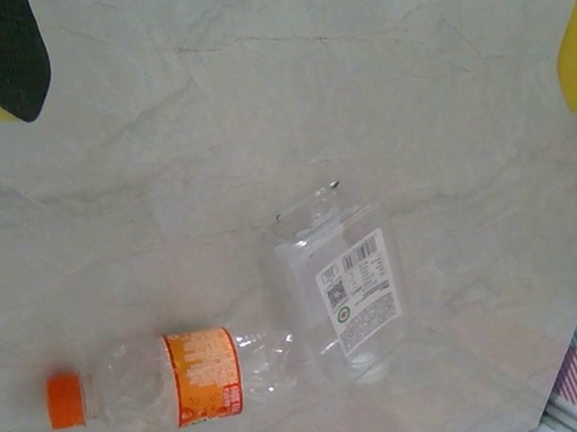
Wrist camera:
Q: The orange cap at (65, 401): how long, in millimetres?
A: 31 mm
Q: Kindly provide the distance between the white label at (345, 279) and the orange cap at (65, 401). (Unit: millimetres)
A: 190 mm
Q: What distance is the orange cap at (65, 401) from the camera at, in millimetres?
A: 296 mm
